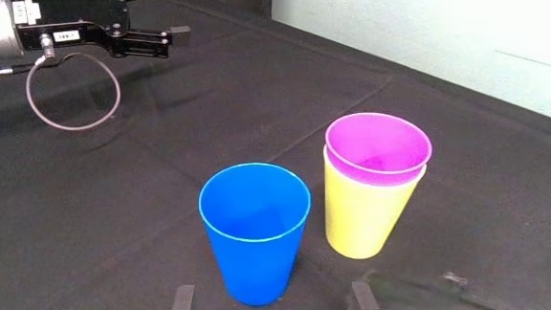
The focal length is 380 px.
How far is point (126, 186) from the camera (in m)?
0.350
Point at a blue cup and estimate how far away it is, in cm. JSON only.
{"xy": [254, 205], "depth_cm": 26.0}
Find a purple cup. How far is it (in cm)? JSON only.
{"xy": [377, 149], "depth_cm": 26.9}
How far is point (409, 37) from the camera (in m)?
0.763
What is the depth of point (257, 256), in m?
0.205
